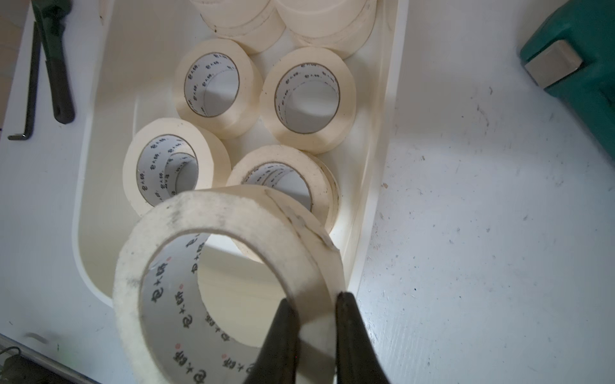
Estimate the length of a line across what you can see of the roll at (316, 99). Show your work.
Physical size ~ 11.6 cm
Edges: (264, 83), (355, 112)
Size in the image = sqrt((355 - 264)**2 + (112 - 83)**2) = 96 px
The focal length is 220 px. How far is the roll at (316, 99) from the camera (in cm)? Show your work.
Distance = focal length * physical size / size in the image = 220 * 11.6 / 96 = 26.6 cm
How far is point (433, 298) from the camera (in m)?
0.258
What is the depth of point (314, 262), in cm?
7.8
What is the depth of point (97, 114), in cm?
25.4
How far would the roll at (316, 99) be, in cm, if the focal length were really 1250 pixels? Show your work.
Distance = focal length * physical size / size in the image = 1250 * 11.6 / 96 = 151.0 cm
